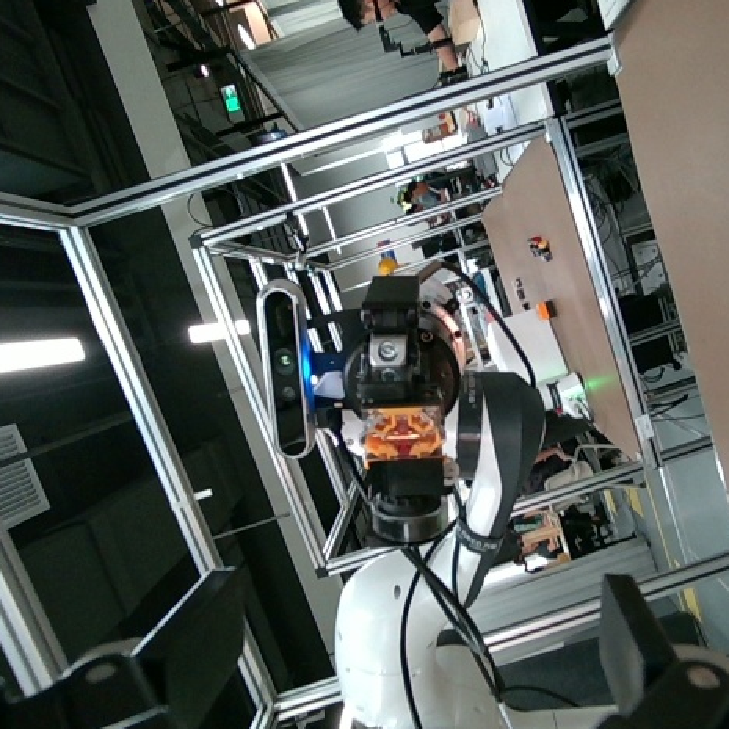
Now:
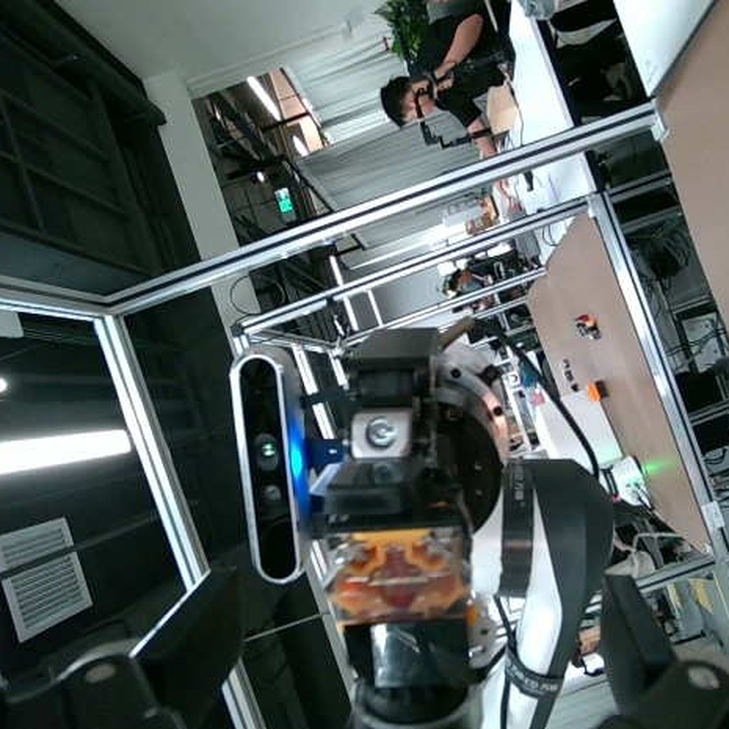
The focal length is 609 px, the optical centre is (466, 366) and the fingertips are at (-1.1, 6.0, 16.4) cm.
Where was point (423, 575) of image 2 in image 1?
[417, 433]
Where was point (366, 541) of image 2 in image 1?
[385, 413]
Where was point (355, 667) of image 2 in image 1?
[376, 486]
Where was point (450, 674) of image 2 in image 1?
[432, 489]
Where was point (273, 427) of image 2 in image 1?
[288, 343]
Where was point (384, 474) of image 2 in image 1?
[389, 376]
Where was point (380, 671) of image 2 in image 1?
[390, 488]
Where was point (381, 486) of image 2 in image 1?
[392, 383]
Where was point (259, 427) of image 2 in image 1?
[276, 343]
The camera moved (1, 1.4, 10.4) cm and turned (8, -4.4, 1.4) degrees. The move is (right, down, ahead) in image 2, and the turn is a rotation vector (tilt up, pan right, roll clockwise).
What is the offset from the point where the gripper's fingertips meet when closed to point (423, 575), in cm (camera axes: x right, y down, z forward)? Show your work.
Match in image 1: (417, 433)
Lens distortion: small
Without the rotation = (417, 433) rotated by (-8, 4.4, -1.4) degrees = (466, 521)
Parallax in y = 521 − 575 = -54 px
Pixels from centre = 521 − 366 = 155 px
Depth = (focal length × move down − pixels from centre × move ahead) / parallax = (609 × 1.4 − 155 × 10.4) / (-54) = (852.6 − 1612) / (-54) = -759.4 / (-54) = 14.1 cm
Right of the camera = (x − centre x) × depth / focal length = (423 − 466) × 14.1 / 609 = -1.0 cm
Down from the camera = (y − centre y) × depth / focal length = (575 − 366) × 14.1 / 609 = 4.8 cm
From the fingertips = (right, down, depth) − fingertips = (-1.0, 4.8, 14.1) − (-1.1, 6.0, 16.4) = (0.1, -1.2, -2.3) cm
Between the fingers? maybe
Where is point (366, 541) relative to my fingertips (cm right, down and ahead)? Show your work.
Match in image 1: (385, 413)
Lens distortion: small
Without the rotation = (385, 413) rotated by (-8, 4.4, -1.4) degrees = (433, 501)
Parallax in x = 433 − 366 = 67 px
Pixels from centre = 433 − 466 = -33 px
Depth = (focal length × move right − pixels from centre × move ahead) / parallax = (609 × 1 − (-33) × 10.4) / 67 = (609 − (-343.2)) / 67 = 952.2 / 67 = 14.2 cm
Right of the camera = (x − centre x) × depth / focal length = (366 − 466) × 14.2 / 609 = -2.3 cm
Down from the camera = (y − centre y) × depth / focal length = (541 − 366) × 14.2 / 609 = 4.1 cm
From the fingertips = (right, down, depth) − fingertips = (-2.3, 4.1, 14.2) − (-1.1, 6.0, 16.4) = (-1.2, -1.9, -2.2) cm
Between the fingers? no
